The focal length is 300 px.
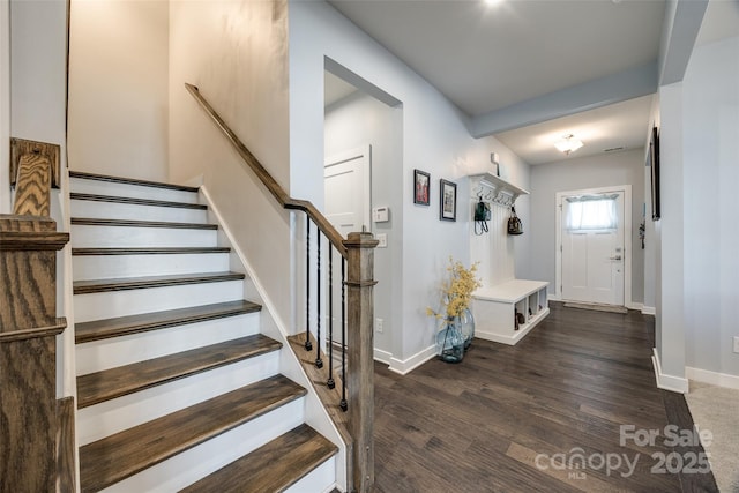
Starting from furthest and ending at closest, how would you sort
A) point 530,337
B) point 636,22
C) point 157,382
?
point 530,337 > point 636,22 > point 157,382

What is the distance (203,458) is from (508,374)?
7.25 feet

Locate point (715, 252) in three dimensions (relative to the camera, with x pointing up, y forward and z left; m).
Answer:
(-0.04, 2.34, -2.66)

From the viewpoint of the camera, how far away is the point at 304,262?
1741mm

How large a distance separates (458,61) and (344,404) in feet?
8.89

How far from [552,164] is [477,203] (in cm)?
311

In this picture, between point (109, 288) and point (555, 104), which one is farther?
point (555, 104)

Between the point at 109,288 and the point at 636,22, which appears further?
the point at 636,22

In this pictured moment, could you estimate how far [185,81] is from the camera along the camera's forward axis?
2969 mm

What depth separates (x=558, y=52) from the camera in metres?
2.42

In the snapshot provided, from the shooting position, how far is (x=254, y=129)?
1.99m

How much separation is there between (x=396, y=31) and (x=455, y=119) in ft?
4.30

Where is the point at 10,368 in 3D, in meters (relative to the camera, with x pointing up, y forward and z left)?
(-0.23, 0.56, 0.66)

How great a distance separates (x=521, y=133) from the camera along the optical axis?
4.16m

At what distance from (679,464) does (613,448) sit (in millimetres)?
264

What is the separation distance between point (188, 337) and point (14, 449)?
101 centimetres

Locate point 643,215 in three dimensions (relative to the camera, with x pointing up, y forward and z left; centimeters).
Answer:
(49, 475, -428)

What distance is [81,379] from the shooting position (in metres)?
1.23

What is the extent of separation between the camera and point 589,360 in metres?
2.76

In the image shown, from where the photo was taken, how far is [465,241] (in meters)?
3.44

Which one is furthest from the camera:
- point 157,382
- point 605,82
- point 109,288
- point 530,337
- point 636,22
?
point 530,337

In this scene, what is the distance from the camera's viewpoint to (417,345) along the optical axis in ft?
8.90

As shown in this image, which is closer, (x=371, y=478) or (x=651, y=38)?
(x=371, y=478)
